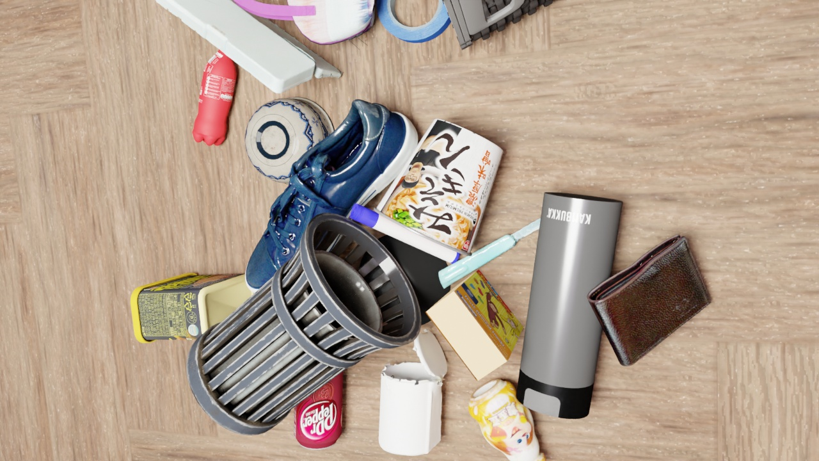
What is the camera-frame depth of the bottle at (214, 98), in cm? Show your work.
Edge pixels: (224, 53), (207, 145)
True size parallel to the image plane ≈ 12.3 cm
Apparent size = √((224 - 207)² + (145 - 53)²) = 94 px
Focal length ≈ 590 px
Depth = focal length · true size / apparent size = 590 · 12.3 / 94 = 77.2 cm
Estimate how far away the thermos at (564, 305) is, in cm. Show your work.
Edge pixels: (584, 196), (551, 415)
True size parallel to the image plane ≈ 24.6 cm
Apparent size = √((584 - 551)² + (415 - 196)²) = 221 px
Depth = focal length · true size / apparent size = 590 · 24.6 / 221 = 65.7 cm
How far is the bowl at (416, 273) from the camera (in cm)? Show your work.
Edge pixels: (376, 233), (425, 324)
True size parallel to the image plane ≈ 12.7 cm
Apparent size = √((425 - 376)² + (324 - 233)²) = 103 px
Depth = focal length · true size / apparent size = 590 · 12.7 / 103 = 72.7 cm
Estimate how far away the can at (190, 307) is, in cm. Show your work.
Edge pixels: (132, 324), (250, 291)
True size parallel to the image plane ≈ 16.2 cm
Apparent size = √((250 - 132)² + (324 - 291)²) = 123 px
Depth = focal length · true size / apparent size = 590 · 16.2 / 123 = 77.7 cm
